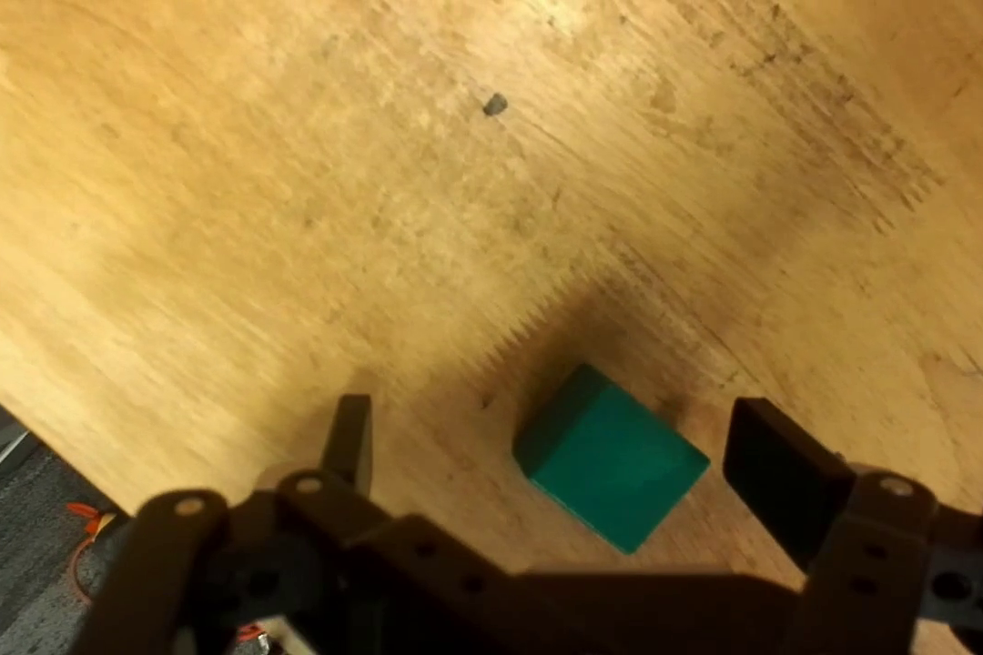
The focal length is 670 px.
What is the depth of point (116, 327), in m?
0.177
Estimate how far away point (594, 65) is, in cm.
17.2
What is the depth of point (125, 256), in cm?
17.5
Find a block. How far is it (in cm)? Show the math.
Position in the image: (617, 464)
Edges: (540, 405), (670, 509)
Span in pixels = sqrt((670 - 540)^2 + (509 - 405)^2) = 166 px
Actual span: about 4.1 cm
Depth = focal length * actual span / span in pixels = 670 * 4.1 / 166 = 16.5 cm
